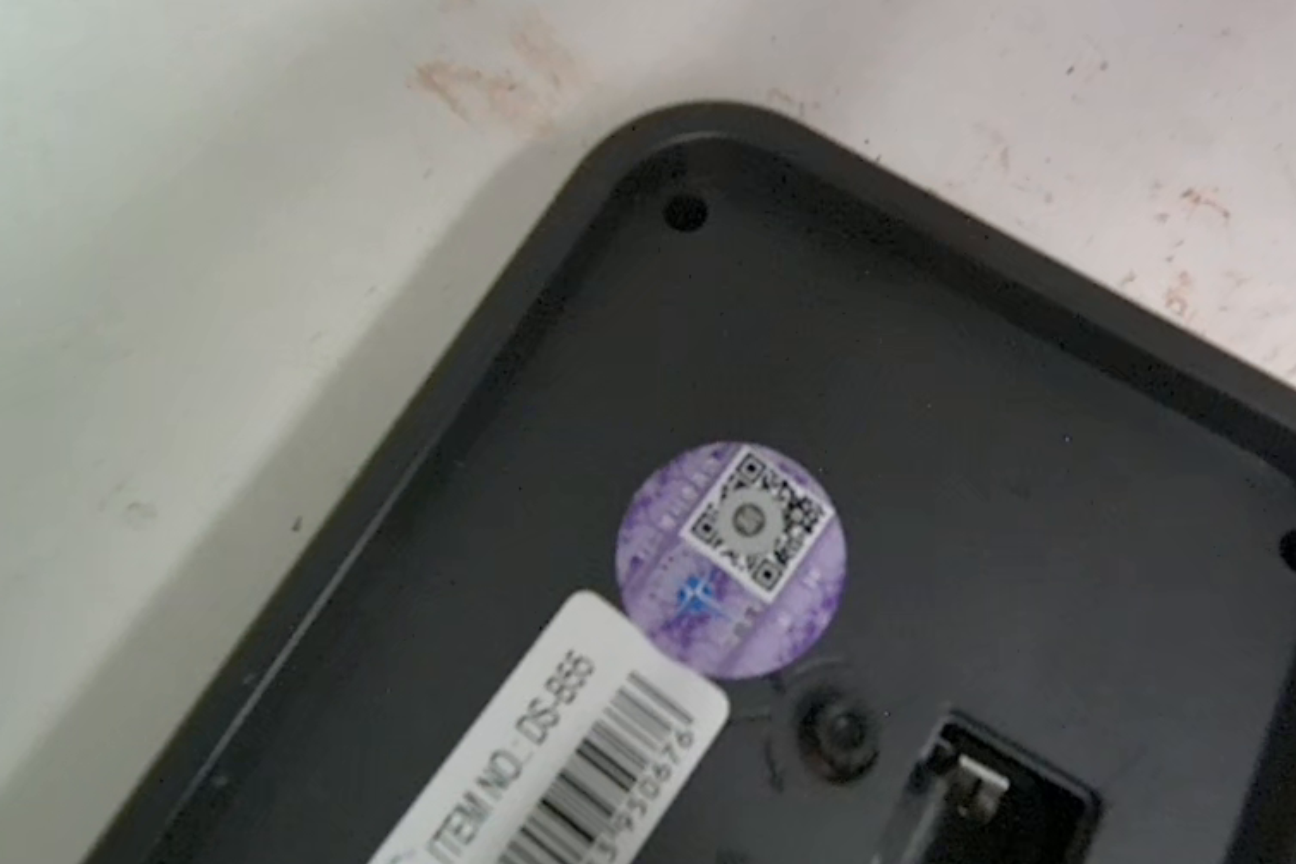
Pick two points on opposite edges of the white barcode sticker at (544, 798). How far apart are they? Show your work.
True span ≈ 2.1 cm
Edges: (463, 737), (629, 862)
Span in the image = √((629 - 463)² + (862 - 737)²) = 208 px
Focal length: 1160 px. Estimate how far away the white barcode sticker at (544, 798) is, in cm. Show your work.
Distance = focal length · true span / span in the image = 1160 · 2.1 / 208 = 11.7 cm
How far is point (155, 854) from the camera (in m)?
0.111
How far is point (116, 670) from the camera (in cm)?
14.2
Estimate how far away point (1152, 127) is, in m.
0.186
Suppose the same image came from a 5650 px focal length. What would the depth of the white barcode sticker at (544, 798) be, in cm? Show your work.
Distance = focal length · true span / span in the image = 5650 · 2.1 / 208 = 57.0 cm
